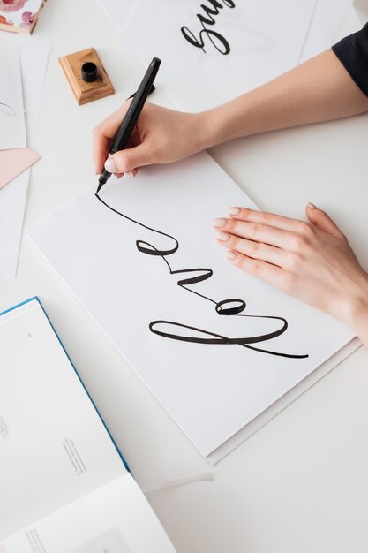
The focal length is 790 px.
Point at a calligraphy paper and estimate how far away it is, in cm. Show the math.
Pixel: (184, 299)
Opposite edges: (89, 190), (277, 399)
Span in pixels = √((277 - 89)² + (399 - 190)²) = 281 px
Actual span ≈ 26.8 cm
Depth = focal length · actual span / span in pixels = 790 · 26.8 / 281 = 75.3 cm
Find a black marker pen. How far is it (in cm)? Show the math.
Pixel: (131, 116)
Opposite edges: (96, 192), (158, 59)
Span in pixels = √((158 - 96)² + (192 - 59)²) = 147 px
Actual span ≈ 14.2 cm
Depth = focal length · actual span / span in pixels = 790 · 14.2 / 147 = 76.3 cm
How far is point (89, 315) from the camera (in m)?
0.741
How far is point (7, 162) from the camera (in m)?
0.797
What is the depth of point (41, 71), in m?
0.848
